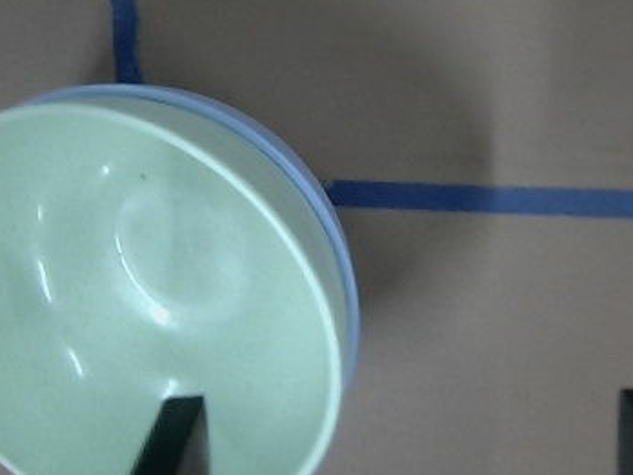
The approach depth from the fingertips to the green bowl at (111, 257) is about 0.134 m.
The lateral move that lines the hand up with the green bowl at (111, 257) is 0.094 m to the left.
